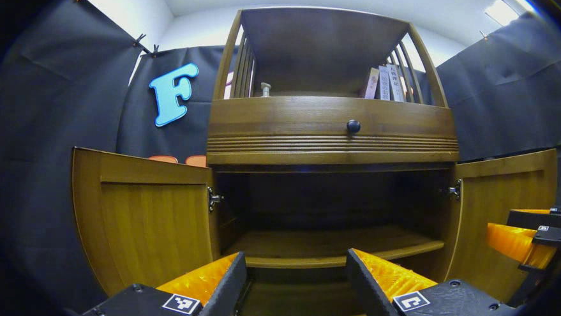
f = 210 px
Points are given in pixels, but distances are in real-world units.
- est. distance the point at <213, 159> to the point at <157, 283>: 0.24m.
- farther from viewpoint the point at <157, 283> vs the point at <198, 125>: The point at <198, 125>.
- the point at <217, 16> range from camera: 1.14m.
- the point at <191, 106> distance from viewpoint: 0.78m.
